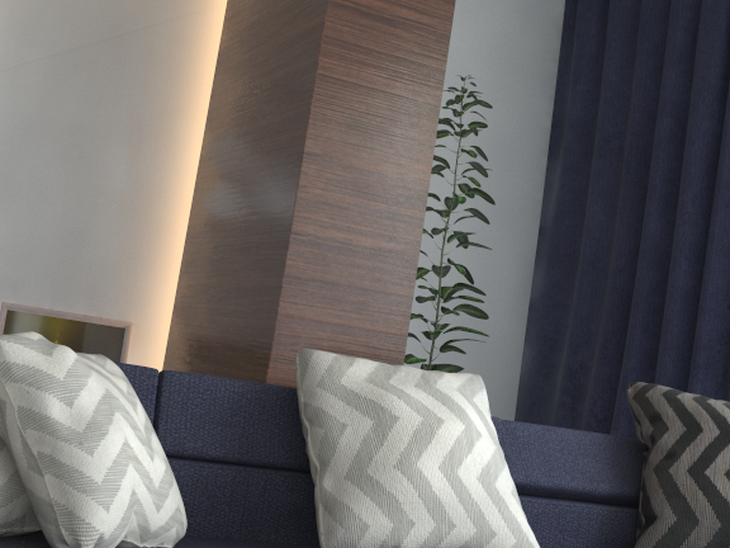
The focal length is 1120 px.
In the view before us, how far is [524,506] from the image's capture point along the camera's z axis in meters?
2.57

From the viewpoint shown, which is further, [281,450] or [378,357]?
[378,357]

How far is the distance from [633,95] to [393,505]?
2.92m

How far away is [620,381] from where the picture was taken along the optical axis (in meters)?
4.37

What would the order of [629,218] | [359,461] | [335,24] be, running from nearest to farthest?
[359,461]
[335,24]
[629,218]

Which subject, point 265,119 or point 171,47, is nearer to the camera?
point 265,119

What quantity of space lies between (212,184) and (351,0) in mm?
997

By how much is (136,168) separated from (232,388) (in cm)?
225

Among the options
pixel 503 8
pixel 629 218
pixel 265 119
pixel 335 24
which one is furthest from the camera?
pixel 503 8

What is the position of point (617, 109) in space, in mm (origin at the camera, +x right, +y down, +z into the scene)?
(1067, -695, 4722)

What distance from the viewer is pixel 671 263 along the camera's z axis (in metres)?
4.22

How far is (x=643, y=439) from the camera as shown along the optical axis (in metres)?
2.79

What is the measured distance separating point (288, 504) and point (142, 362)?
219 cm

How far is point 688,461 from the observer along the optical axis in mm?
2674

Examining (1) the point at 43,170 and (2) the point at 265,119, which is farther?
(1) the point at 43,170

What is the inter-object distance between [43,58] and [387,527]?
2.77 m

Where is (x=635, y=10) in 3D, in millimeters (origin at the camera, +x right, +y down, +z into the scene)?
(1153, -1121, 4734)

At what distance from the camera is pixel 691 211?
13.7 feet

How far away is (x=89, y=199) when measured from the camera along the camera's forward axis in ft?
14.1

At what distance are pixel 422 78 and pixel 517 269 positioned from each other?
1623 mm

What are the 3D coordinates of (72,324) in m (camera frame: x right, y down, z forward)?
(-1.11, 0.19, 4.25)

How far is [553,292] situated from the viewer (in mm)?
4905

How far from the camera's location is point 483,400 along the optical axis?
2466 mm
